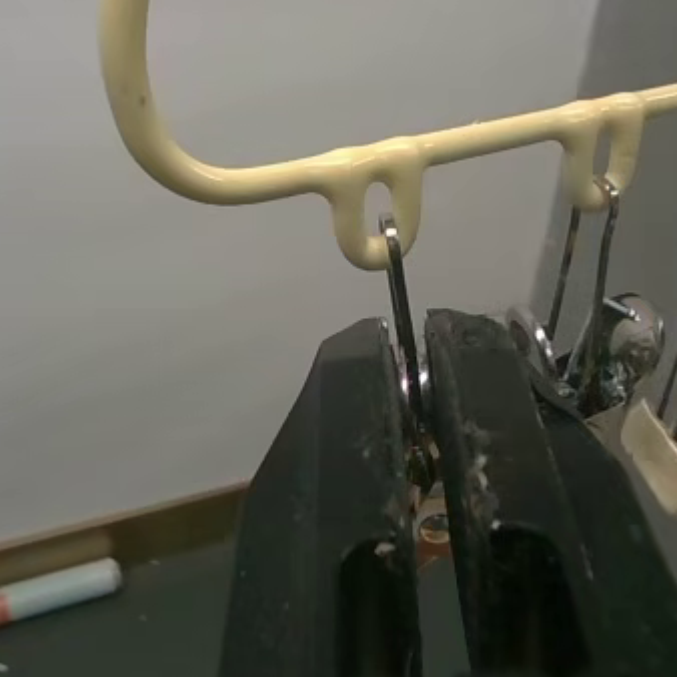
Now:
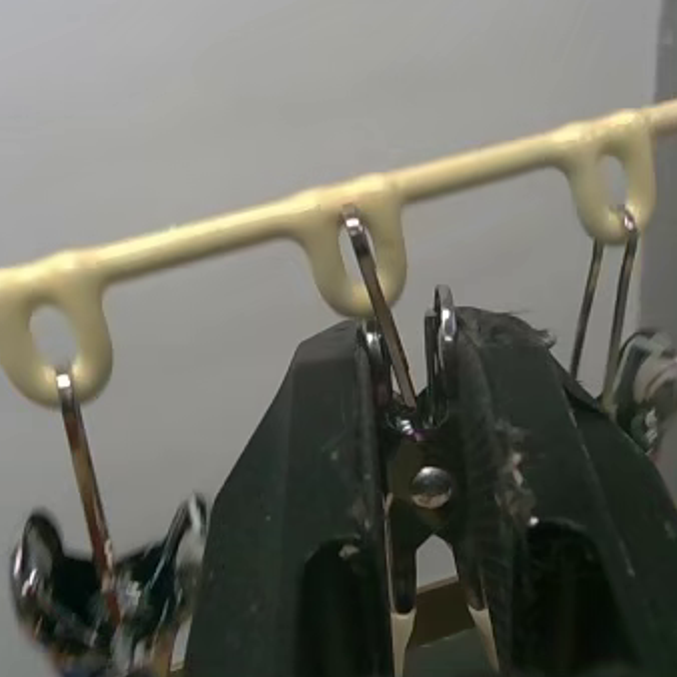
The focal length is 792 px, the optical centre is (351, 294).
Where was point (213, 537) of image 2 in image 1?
on the gripper
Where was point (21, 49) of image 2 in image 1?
out of view
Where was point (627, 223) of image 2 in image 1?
moved
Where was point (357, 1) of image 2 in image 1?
out of view
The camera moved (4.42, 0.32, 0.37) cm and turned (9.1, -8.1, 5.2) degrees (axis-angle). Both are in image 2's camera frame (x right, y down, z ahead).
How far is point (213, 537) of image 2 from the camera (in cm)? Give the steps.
Match in image 1: it moves with the camera, so can't triangulate
Depth ≈ 6.7 cm
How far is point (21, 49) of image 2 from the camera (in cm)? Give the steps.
Match in image 1: out of view, so can't triangulate
Depth ≈ 69.0 cm
